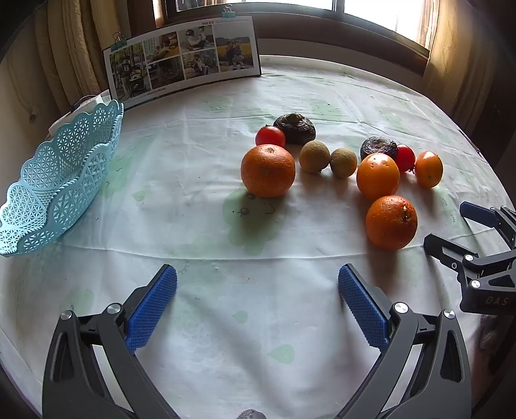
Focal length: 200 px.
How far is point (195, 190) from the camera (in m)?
0.151
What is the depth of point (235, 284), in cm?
11.0
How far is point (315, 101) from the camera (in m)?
0.254
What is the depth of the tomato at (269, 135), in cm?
17.2
